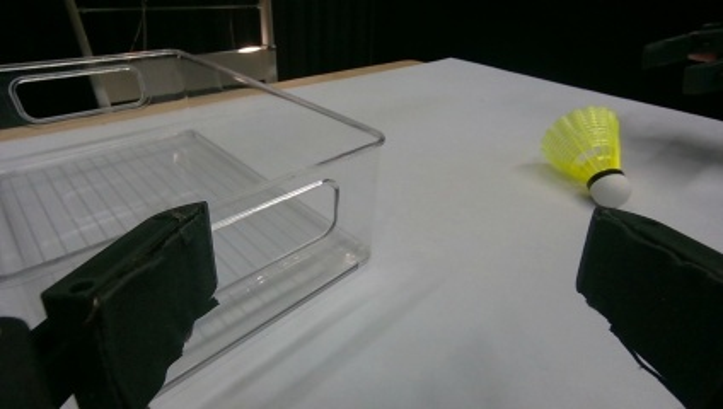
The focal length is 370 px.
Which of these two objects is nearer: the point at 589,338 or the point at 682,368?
the point at 682,368

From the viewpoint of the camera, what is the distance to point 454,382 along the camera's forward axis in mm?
164

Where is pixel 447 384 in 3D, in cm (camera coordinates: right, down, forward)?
(3.8, 7.9, 16.3)

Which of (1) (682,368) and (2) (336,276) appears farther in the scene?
(2) (336,276)

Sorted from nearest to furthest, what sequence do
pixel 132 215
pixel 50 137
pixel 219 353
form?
pixel 219 353
pixel 132 215
pixel 50 137

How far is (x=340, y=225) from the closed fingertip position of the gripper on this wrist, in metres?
0.081

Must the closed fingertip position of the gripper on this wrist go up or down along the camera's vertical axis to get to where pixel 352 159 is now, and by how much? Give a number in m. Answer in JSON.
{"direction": "up", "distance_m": 0.028}

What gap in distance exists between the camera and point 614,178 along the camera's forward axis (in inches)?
11.01

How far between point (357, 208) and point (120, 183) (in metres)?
0.201

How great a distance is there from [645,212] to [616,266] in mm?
273

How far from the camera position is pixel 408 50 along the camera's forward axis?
58.21 inches

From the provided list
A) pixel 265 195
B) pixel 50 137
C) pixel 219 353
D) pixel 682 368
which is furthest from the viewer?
pixel 50 137

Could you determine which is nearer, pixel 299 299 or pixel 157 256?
pixel 157 256

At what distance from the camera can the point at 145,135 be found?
0.347 meters

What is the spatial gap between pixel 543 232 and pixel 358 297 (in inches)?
5.76

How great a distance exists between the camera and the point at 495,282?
21.8 cm

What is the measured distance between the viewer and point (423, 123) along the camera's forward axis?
0.420 m

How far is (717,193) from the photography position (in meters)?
0.323

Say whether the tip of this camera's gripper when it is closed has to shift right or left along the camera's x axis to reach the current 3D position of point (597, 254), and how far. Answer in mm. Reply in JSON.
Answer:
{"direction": "right", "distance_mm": 44}

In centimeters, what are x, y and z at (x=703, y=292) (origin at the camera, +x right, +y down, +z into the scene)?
(5.7, 1.5, 6.2)

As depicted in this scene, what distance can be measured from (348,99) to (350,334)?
1.150 feet

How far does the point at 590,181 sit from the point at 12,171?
45.2 centimetres

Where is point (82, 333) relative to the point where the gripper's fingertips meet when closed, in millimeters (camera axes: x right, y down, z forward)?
(-51, 11, -60)

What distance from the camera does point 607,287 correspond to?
81 mm

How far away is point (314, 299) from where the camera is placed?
0.199 meters

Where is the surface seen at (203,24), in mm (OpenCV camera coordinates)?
(-612, -699, 1425)

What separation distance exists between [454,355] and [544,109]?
416 mm
